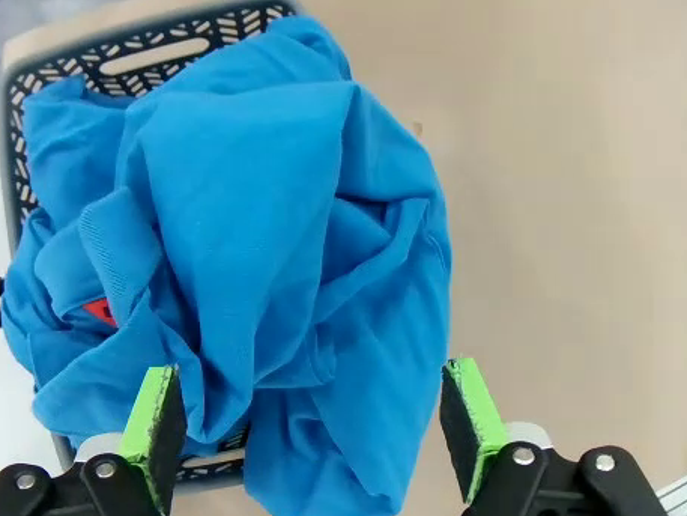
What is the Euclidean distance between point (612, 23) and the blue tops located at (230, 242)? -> Around 0.489 m.
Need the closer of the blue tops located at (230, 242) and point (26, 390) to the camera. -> The blue tops located at (230, 242).
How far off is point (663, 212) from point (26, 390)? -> Around 0.941 m.
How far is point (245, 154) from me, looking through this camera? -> Around 0.200 m.
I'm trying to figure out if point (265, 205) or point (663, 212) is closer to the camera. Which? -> Point (265, 205).
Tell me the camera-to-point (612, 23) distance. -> Around 0.483 m.
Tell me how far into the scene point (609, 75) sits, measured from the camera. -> Around 0.478 m.
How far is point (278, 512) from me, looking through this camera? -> Around 0.294 m.
